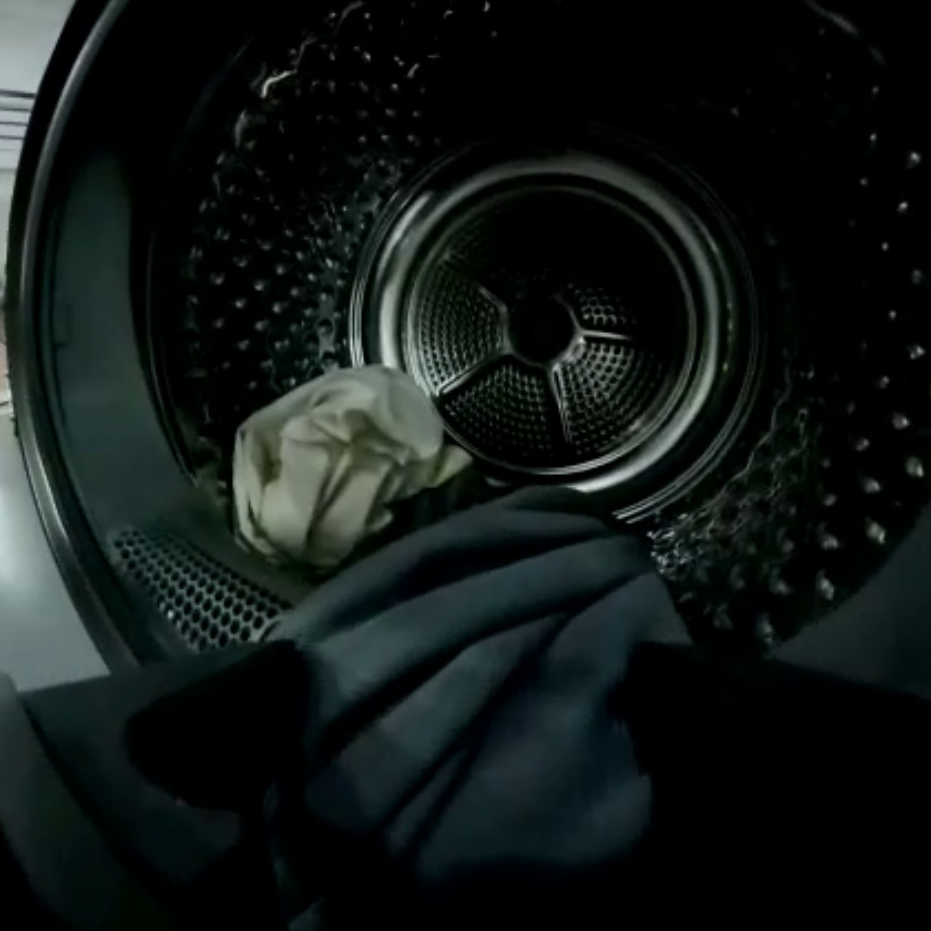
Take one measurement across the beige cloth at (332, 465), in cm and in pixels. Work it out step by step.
Real size: about 12.2 cm
Opposite edges: (284, 397), (380, 533)
Apparent size = sqrt((380 - 284)^2 + (533 - 397)^2) = 166 px
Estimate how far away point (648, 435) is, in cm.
42.3
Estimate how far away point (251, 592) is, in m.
0.142
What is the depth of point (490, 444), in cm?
52.2
